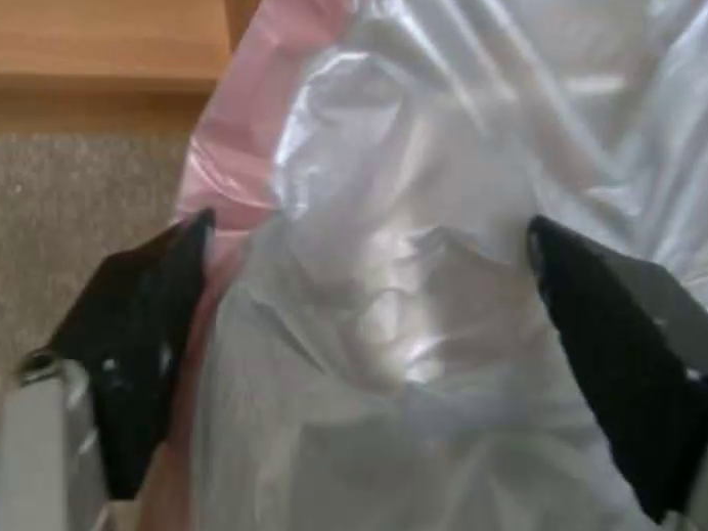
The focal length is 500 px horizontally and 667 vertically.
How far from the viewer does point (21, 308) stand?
0.358 m

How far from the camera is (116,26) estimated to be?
0.369 meters

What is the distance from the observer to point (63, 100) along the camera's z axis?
0.380 meters

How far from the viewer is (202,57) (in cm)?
38.7

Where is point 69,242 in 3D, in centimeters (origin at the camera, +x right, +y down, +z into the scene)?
(-22.5, -1.3, 38.3)

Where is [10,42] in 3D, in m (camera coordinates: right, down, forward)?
(-0.243, -0.118, 0.336)

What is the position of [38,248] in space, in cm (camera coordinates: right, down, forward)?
(-24.4, -1.0, 37.4)

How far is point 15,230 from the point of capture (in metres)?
0.371

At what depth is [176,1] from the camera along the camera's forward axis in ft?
1.294

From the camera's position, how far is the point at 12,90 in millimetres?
359

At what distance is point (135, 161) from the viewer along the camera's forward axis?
421mm

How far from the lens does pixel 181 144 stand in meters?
0.442
